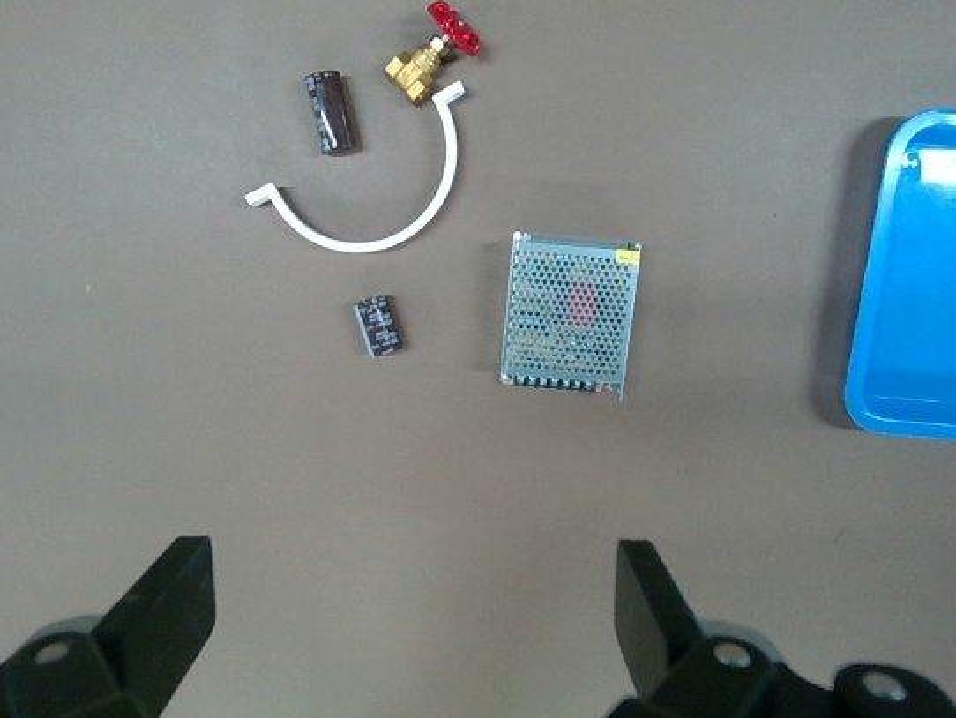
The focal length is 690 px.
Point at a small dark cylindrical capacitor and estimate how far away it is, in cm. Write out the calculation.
Position in the image: (323, 85)
Edge pixels: (322, 70), (341, 155)
Apparent span = √((341 - 322)² + (155 - 70)²) = 87 px
True span ≈ 6.6 cm
Distance = focal length × true span / apparent span = 690 × 6.6 / 87 = 52.3 cm
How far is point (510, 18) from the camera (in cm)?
55.2
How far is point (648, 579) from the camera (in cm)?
13.0
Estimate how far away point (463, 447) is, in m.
0.61
